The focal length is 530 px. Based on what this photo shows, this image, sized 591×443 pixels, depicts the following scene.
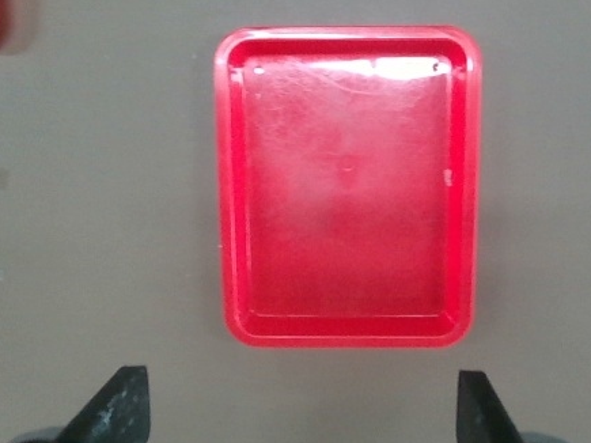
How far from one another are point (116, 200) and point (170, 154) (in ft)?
0.27

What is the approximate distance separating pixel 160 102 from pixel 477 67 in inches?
12.97

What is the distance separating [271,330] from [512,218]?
0.947ft

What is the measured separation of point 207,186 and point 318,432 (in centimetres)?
31.2

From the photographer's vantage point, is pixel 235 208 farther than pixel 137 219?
No

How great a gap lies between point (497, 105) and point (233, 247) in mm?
315

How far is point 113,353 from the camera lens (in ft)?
2.07

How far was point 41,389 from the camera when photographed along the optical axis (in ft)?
2.13

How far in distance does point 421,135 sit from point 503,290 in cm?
19.4

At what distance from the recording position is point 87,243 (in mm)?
608

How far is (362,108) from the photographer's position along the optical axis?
0.54 m

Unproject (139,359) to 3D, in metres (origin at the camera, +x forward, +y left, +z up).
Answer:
(0.630, 0.177, -0.157)

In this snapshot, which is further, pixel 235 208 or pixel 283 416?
pixel 283 416

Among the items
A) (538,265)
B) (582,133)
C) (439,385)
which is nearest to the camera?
(582,133)

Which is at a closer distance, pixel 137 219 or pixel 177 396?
pixel 137 219

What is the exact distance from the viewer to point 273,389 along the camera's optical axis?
620 millimetres

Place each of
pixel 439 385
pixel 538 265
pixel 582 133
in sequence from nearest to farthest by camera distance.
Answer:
1. pixel 582 133
2. pixel 538 265
3. pixel 439 385

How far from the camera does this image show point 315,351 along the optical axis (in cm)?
60.5

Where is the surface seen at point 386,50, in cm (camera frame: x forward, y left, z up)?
(52.3, -9.3, 17.5)

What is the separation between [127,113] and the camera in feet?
1.88

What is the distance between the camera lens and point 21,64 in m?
0.57

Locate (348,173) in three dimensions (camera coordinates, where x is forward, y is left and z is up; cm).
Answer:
(55.8, -5.7, 5.2)

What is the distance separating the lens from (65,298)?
2.047ft
